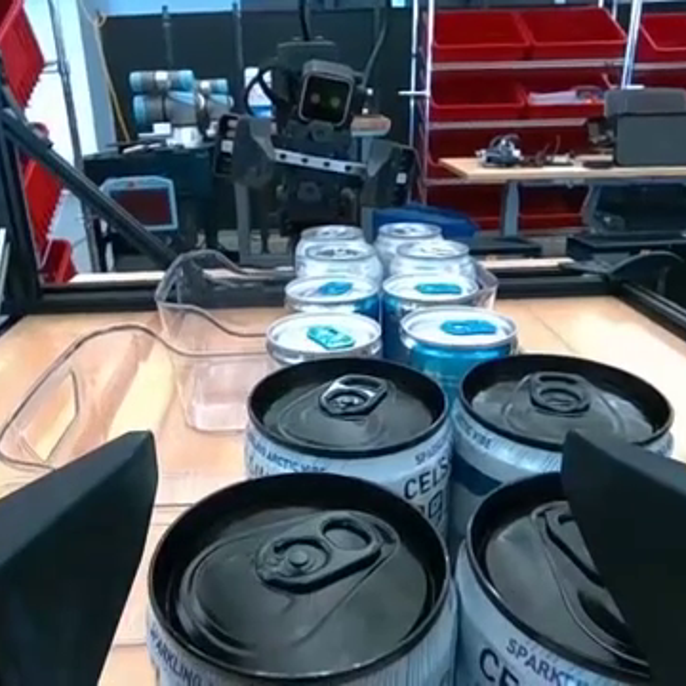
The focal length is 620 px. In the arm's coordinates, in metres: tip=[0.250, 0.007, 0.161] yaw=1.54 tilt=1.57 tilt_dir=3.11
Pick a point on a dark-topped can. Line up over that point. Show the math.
Dark-topped can: pixel (302, 591)
Spot straight below the gripper: (365, 573)
Error right in the picture ≈ -0.012 m
Error up in the picture ≈ -0.003 m
Picture right, in the arm's axes = (cos(yaw), sin(yaw)) = (cos(1.54), sin(1.54)) = (0.031, 1.000)
Picture up, in the arm's axes = (-sin(yaw), cos(yaw)) = (-1.000, 0.031)
Move = error right · picture right + error up · picture up = -0.012 · (0.031, 1.000) + (-0.003) · (-1.000, 0.031) = (0.003, -0.012) m
Target = tip + move = (0.250, 0.007) + (0.003, -0.012) = (0.253, -0.005) m
Distance to move = √(0.003² + (-0.012)²) = 0.012 m
Lined up to begin with (within 0.02 m)? 0.012 < 0.02, so yes
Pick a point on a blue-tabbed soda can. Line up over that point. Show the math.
Blue-tabbed soda can: pixel (454, 336)
Spot straight below the gripper: (365, 573)
Error right in the picture ≈ 0.055 m
Error up in the picture ≈ 0.162 m
Picture right, in the arm's axes = (cos(yaw), sin(yaw)) = (cos(1.54), sin(1.54)) = (0.031, 1.000)
Picture up, in the arm's axes = (-sin(yaw), cos(yaw)) = (-1.000, 0.031)
Move = error right · picture right + error up · picture up = 0.055 · (0.031, 1.000) + 0.162 · (-1.000, 0.031) = (-0.160, 0.060) m
Target = tip + move = (0.250, 0.007) + (-0.160, 0.060) = (0.090, 0.067) m
Distance to move = √((-0.160)² + 0.060²) = 0.171 m
Lined up to begin with (within 0.02 m)? 0.171 ≥ 0.02, so no
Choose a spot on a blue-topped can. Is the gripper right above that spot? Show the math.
Blue-topped can: pixel (319, 294)
Spot straight below the gripper: (365, 573)
Error right in the picture ≈ -0.004 m
Error up in the picture ≈ 0.231 m
Picture right, in the arm's axes = (cos(yaw), sin(yaw)) = (cos(1.54), sin(1.54)) = (0.031, 1.000)
Picture up, in the arm's axes = (-sin(yaw), cos(yaw)) = (-1.000, 0.031)
Move = error right · picture right + error up · picture up = -0.004 · (0.031, 1.000) + 0.231 · (-1.000, 0.031) = (-0.231, 0.003) m
Target = tip + move = (0.250, 0.007) + (-0.231, 0.003) = (0.019, 0.010) m
Distance to move = √((-0.231)² + 0.003²) = 0.231 m
Lined up (within 0.02 m)? 0.231 ≥ 0.02, so no
